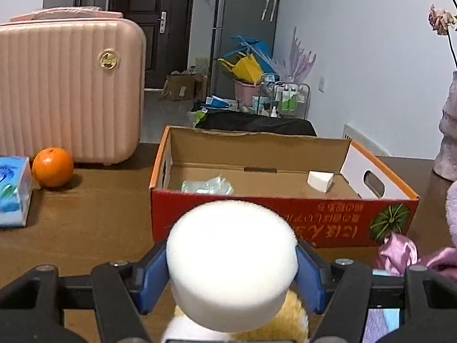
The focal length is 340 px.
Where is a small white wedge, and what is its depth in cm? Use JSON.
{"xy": [320, 181], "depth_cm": 54.1}
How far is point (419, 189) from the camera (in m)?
0.593
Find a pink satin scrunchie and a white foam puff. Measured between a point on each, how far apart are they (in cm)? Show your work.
Pink satin scrunchie: at (397, 254), depth ≈ 31.3 cm
White foam puff: at (232, 261), depth ≈ 12.1 cm
Difference across the image ≈ 17.9 cm
Depth difference = 31.3 - 12.1 = 19.2 cm
Distance = sqrt(difference across the image^2 + depth difference^2) = sqrt(17.9^2 + 19.2^2) = 26.2 cm
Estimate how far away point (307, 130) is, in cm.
133.8
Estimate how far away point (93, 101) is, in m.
0.484
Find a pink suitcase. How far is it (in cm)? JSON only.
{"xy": [58, 87], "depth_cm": 46.4}
